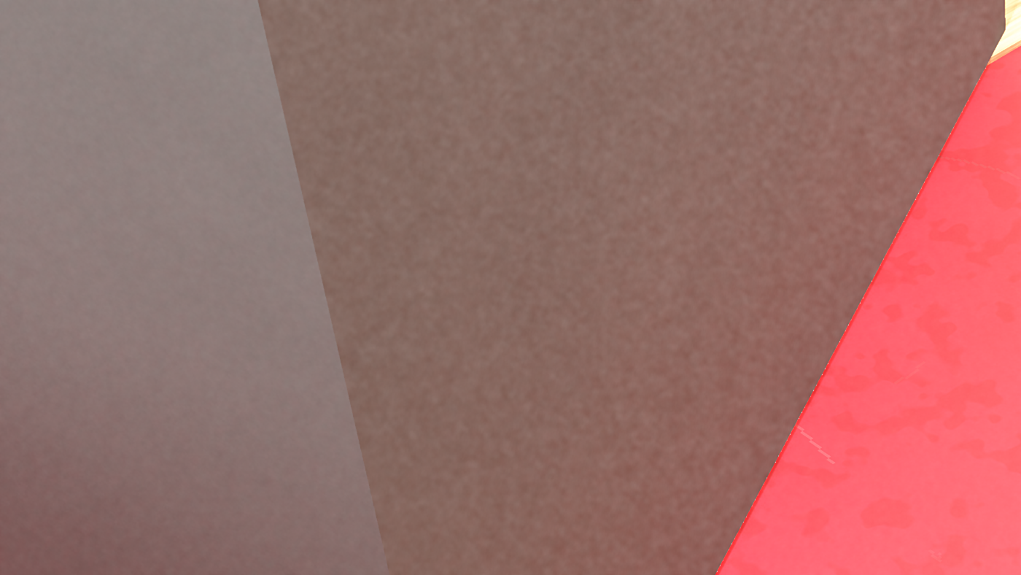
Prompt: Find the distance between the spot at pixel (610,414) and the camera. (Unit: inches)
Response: 17.1 inches

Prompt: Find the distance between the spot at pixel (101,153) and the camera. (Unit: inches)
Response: 13.4 inches

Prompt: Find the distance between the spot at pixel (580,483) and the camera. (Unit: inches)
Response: 16.9 inches

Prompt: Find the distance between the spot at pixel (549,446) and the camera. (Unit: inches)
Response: 16.3 inches

